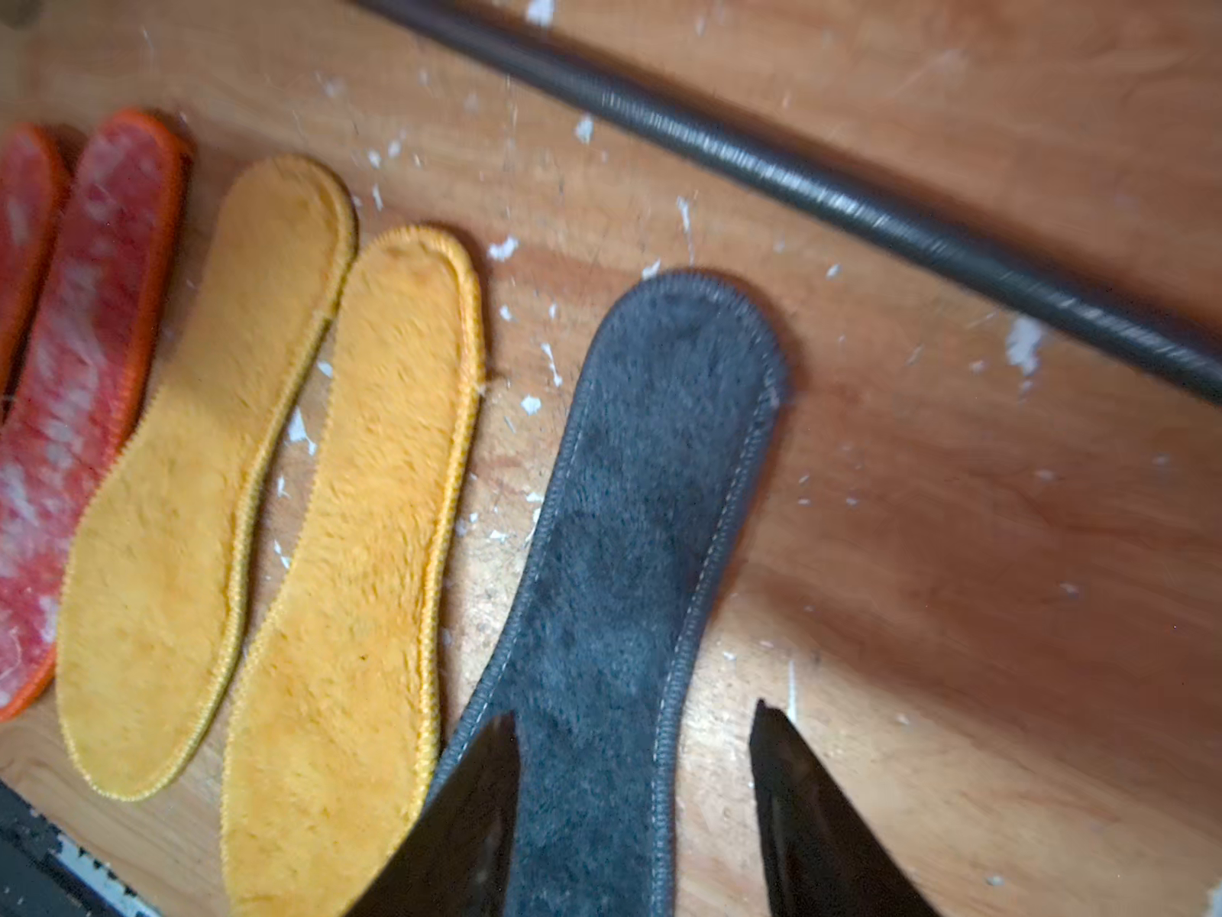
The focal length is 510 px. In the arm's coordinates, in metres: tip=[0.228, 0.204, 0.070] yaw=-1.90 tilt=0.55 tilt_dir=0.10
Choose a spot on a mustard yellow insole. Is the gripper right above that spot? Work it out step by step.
Mustard yellow insole: at (154, 597)
Spot straight below the gripper: (687, 636)
Gap right in the picture: about -0.205 m
Gap up in the picture: about -0.002 m
Picture right, in the arm's axes = (cos(yaw), sin(yaw)) = (cos(-1.90), sin(-1.90)) = (-0.323, -0.946)
Picture up, in the arm's axes = (-sin(yaw), cos(yaw)) = (0.946, -0.323)
Move = gap right * picture right + gap up * picture up = -0.205 * (-0.323, -0.946) + (-0.002) * (0.946, -0.323) = (0.064, 0.195) m
Target = tip + move = (0.228, 0.204) + (0.064, 0.195) = (0.292, 0.399) m
Distance to move = sqrt(0.064^2 + 0.195^2) = 0.205 m
Lined up (within 0.02 m)? 0.205 >= 0.02, so no
